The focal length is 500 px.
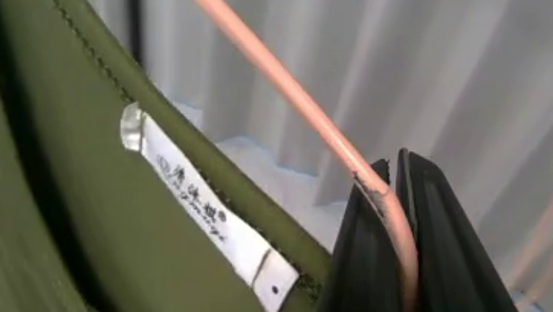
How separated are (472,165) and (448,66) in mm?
251

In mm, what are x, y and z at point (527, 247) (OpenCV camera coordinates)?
(620, 223, 1144)

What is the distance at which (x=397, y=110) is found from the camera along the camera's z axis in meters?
1.19

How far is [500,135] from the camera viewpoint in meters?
1.04

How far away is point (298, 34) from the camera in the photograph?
4.029ft

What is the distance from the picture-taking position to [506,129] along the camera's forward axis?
1028 millimetres

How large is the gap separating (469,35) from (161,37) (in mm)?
896

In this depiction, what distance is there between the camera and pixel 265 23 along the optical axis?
1.29m

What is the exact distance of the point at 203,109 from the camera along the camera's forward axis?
1507mm

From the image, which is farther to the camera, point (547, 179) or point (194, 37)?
point (194, 37)

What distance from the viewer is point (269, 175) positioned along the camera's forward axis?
59.62 inches

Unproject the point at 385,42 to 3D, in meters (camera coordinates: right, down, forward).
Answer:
(0.240, -0.249, 1.080)

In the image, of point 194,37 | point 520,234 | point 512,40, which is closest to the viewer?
point 512,40

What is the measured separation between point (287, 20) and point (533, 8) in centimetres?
57.4

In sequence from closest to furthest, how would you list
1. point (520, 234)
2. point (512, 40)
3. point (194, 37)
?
point (512, 40) → point (520, 234) → point (194, 37)

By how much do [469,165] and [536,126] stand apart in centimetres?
20.7

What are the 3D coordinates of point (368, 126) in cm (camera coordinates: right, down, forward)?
(23.5, -7.5, 124.5)

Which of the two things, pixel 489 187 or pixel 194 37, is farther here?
pixel 194 37

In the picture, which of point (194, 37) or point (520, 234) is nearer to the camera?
point (520, 234)

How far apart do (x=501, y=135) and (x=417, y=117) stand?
20.5cm

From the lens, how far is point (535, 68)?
3.025ft

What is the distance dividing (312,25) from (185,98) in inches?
22.58

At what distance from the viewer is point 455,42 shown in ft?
3.29
